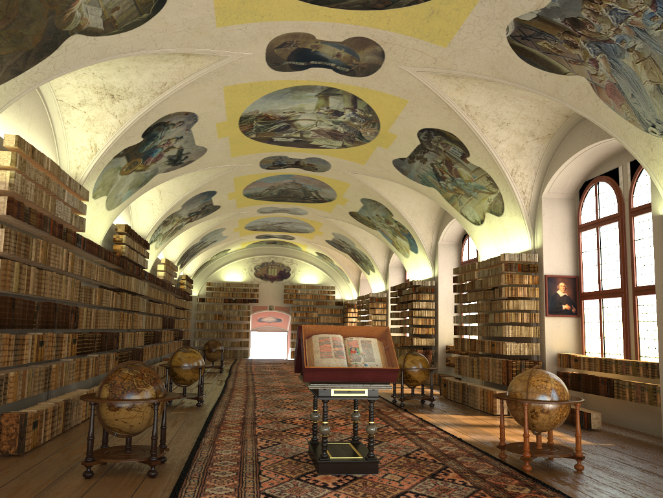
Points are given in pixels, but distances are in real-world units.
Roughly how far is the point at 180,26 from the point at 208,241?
21394mm

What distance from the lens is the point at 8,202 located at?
8.65 metres

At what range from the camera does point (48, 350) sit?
1048 cm

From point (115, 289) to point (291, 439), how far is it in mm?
9351

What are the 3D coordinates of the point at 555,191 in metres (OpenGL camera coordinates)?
(5.45, 1.68, -14.00)

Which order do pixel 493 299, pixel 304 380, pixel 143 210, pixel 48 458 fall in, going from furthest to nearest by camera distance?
pixel 143 210
pixel 493 299
pixel 48 458
pixel 304 380

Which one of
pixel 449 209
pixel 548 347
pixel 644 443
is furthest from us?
pixel 449 209

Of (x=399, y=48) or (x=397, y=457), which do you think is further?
(x=399, y=48)

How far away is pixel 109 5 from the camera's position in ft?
27.7

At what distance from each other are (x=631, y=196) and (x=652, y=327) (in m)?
2.76

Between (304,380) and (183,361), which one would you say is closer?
(304,380)

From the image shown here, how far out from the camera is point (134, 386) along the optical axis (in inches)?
292

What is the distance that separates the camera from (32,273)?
955 cm

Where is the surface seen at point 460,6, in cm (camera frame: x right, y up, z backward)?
(213, 419, -948)

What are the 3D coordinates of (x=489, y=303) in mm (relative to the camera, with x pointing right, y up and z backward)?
(4001, -1097, -14569)

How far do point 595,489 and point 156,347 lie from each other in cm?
1844

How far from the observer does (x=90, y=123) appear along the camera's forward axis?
1224cm

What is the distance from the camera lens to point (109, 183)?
1414cm

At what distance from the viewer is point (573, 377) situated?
42.2 feet

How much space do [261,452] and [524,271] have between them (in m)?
8.02

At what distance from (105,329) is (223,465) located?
10.7 m

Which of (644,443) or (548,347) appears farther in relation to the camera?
(548,347)

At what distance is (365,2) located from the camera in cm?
983
